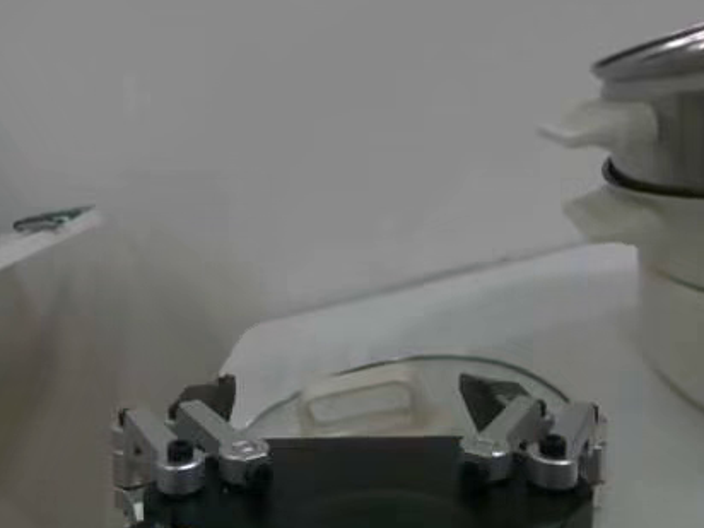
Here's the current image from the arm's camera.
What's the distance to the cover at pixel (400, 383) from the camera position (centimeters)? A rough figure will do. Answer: 37
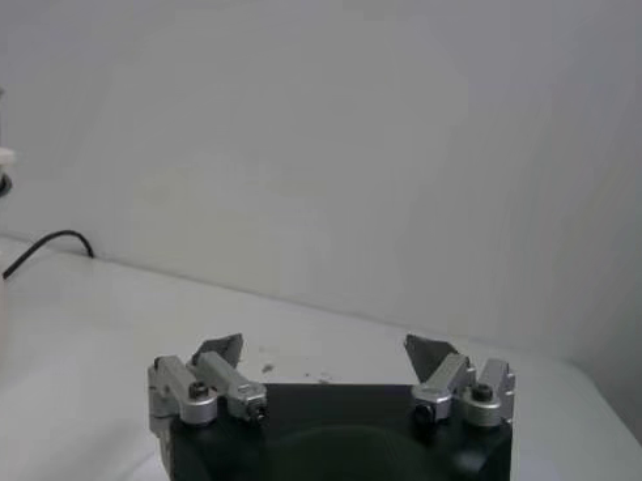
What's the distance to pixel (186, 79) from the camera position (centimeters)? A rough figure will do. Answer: 50
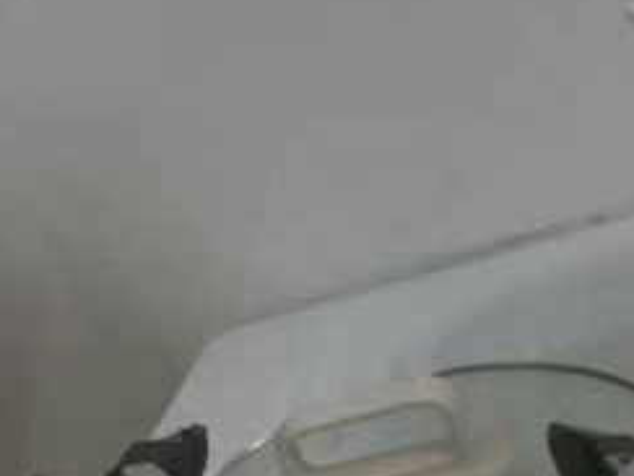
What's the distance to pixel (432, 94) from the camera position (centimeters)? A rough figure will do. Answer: 69
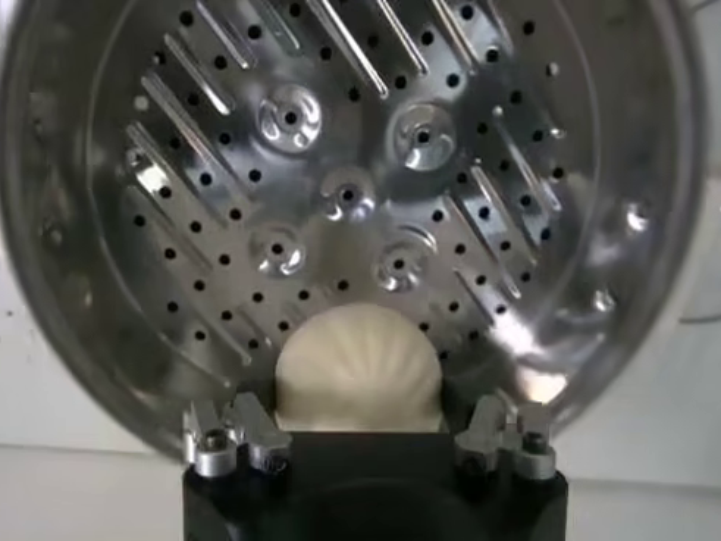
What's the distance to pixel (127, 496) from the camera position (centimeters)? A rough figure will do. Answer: 44
